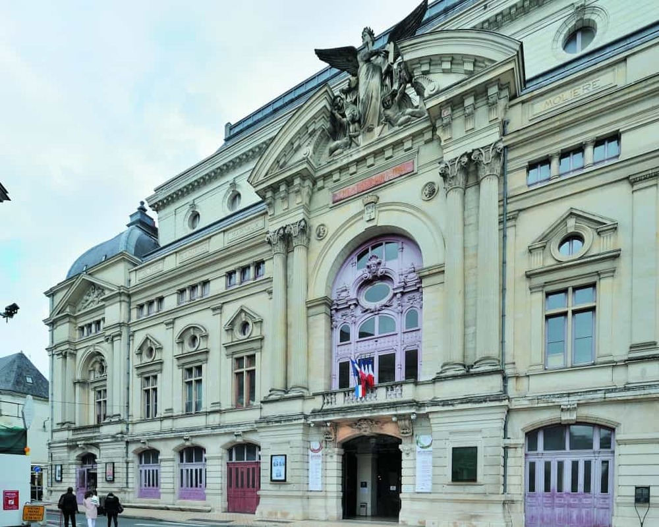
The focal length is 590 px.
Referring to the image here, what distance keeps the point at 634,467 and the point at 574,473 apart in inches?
75.0

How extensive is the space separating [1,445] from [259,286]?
17312mm

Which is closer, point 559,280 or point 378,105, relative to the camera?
point 559,280

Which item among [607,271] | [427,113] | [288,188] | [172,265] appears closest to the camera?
[607,271]

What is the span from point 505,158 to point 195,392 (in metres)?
20.5

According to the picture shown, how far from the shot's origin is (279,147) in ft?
92.3

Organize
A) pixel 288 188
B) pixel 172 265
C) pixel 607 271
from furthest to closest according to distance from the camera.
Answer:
pixel 172 265 > pixel 288 188 > pixel 607 271

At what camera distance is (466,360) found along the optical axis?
20.9m

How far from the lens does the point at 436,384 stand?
69.2 feet

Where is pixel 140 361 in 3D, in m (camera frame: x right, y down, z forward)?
(-11.59, 5.99, 35.88)

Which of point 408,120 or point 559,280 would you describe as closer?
point 559,280

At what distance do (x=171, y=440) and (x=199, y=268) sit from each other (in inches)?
376

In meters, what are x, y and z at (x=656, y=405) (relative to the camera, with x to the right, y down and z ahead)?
(9.36, 4.07, 16.81)

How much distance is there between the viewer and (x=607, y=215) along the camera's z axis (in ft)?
62.3

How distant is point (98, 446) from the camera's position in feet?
121

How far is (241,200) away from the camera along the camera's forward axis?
38031 millimetres

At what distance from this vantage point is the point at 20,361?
203 ft

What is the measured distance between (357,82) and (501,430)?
16.4 metres

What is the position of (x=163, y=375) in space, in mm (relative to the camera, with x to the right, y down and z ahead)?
(-9650, 6516, 34000)

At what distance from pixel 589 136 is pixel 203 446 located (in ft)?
75.8

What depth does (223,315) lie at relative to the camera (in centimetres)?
3108

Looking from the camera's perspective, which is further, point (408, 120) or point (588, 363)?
point (408, 120)

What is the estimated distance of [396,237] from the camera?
2505 centimetres
